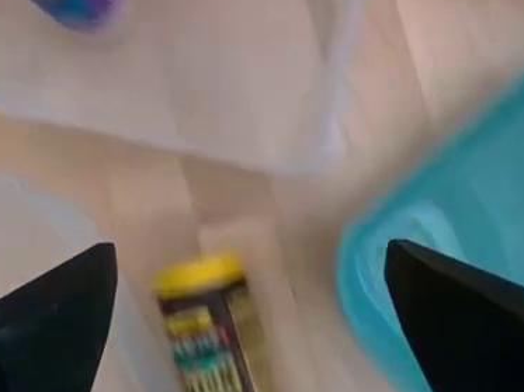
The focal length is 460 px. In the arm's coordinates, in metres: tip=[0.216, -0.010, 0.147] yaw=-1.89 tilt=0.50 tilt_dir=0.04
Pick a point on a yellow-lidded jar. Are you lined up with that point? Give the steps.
Yellow-lidded jar: pixel (205, 341)
Where the gripper would land: (276, 249)
Offset right in the picture: about -0.032 m
Offset up in the picture: about -0.043 m
Picture right, in the arm's axes = (cos(yaw), sin(yaw)) = (cos(-1.89), sin(-1.89)) = (-0.314, -0.949)
Picture up, in the arm's axes = (-sin(yaw), cos(yaw)) = (0.949, -0.314)
Move = offset right * picture right + offset up * picture up = -0.032 * (-0.314, -0.949) + (-0.043) * (0.949, -0.314) = (-0.031, 0.044) m
Goal = tip + move = (0.216, -0.010) + (-0.031, 0.044) = (0.185, 0.034) m
Distance to move = sqrt((-0.031)^2 + 0.044^2) = 0.054 m
Lined up (within 0.02 m)? 0.054 >= 0.02, so no
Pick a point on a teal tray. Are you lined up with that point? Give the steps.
Teal tray: pixel (517, 200)
Where the gripper would land: (276, 249)
Offset right in the picture: about 0.126 m
Offset up in the picture: about 0.027 m
Picture right, in the arm's axes = (cos(yaw), sin(yaw)) = (cos(-1.89), sin(-1.89)) = (-0.314, -0.949)
Picture up, in the arm's axes = (-sin(yaw), cos(yaw)) = (0.949, -0.314)
Move = offset right * picture right + offset up * picture up = 0.126 * (-0.314, -0.949) + 0.027 * (0.949, -0.314) = (-0.014, -0.128) m
Goal = tip + move = (0.216, -0.010) + (-0.014, -0.128) = (0.202, -0.138) m
Distance to move = sqrt((-0.014)^2 + (-0.128)^2) = 0.129 m
Lined up (within 0.02 m)? 0.129 >= 0.02, so no
